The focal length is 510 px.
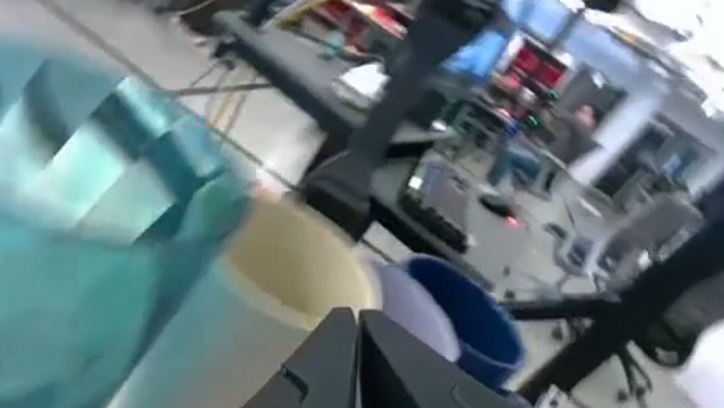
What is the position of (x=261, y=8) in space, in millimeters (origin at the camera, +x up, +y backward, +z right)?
(439, -1168, -230)

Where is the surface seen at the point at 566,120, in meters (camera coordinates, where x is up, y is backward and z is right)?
(0.640, -4.231, 1.584)

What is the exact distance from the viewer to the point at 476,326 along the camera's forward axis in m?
0.390

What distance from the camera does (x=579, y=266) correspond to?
131.77 inches

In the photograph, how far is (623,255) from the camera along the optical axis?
3358mm

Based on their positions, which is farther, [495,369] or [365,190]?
[365,190]

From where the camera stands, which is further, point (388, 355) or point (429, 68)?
point (429, 68)

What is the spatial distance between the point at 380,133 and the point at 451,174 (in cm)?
65.5

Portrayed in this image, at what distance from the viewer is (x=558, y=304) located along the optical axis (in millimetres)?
619

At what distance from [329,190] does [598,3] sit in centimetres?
35.9

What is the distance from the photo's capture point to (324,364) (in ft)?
0.246

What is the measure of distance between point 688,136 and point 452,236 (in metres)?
3.804

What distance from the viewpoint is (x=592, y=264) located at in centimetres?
337.3

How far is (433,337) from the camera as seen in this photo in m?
0.289

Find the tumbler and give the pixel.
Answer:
[24, 252]

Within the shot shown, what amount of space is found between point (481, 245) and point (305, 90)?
469mm

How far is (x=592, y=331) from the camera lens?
0.602 metres

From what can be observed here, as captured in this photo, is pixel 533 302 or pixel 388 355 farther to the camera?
pixel 533 302
